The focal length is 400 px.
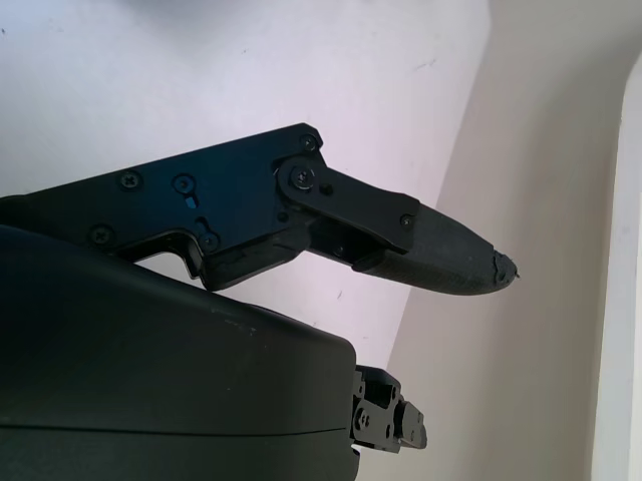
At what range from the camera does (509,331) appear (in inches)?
19.45

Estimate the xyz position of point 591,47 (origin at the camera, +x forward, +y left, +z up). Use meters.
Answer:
(0.596, -0.400, 0.296)

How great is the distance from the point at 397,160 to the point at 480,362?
27.2cm

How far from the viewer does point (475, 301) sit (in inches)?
20.54

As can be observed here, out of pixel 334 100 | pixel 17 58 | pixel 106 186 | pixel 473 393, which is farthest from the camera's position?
pixel 473 393

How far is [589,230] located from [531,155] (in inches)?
5.33

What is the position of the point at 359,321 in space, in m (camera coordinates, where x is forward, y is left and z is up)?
(0.450, -0.034, -0.091)

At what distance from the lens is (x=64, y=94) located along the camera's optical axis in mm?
174

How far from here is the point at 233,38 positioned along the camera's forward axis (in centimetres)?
25.0

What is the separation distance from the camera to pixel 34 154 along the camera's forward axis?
0.548 feet

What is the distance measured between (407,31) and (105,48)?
0.36m

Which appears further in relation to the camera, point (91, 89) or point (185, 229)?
point (91, 89)

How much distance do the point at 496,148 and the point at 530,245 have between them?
0.524ft

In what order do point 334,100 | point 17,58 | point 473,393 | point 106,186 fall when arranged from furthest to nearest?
point 473,393, point 334,100, point 17,58, point 106,186

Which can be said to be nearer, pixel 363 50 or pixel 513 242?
pixel 363 50

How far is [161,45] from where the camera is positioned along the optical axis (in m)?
0.21

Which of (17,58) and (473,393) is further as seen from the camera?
(473,393)

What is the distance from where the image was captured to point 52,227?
64 mm

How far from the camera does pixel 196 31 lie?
0.23m

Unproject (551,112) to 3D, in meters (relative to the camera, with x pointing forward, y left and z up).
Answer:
(0.582, -0.330, 0.192)

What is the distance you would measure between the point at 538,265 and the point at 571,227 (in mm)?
67

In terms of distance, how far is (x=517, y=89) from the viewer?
61.6 centimetres

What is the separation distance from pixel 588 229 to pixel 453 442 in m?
0.32
